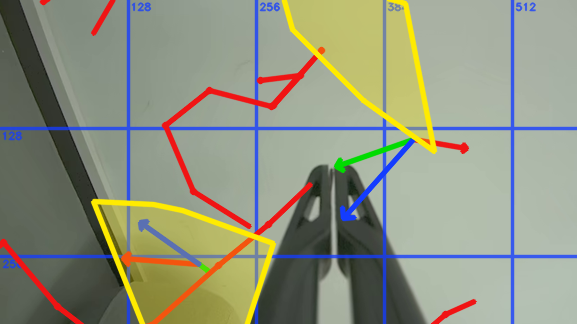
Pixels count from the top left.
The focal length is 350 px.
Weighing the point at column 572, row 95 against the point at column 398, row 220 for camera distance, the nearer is the point at column 572, row 95.
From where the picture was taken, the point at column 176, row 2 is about 52cm away.
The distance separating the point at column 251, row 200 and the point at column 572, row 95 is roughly 62cm.
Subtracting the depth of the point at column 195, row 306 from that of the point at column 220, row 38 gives -14cm.
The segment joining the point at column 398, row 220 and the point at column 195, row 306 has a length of 44cm.
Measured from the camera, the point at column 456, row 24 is 50cm away.
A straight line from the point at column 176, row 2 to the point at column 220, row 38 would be 8cm long.
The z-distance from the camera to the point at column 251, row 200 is 72cm.
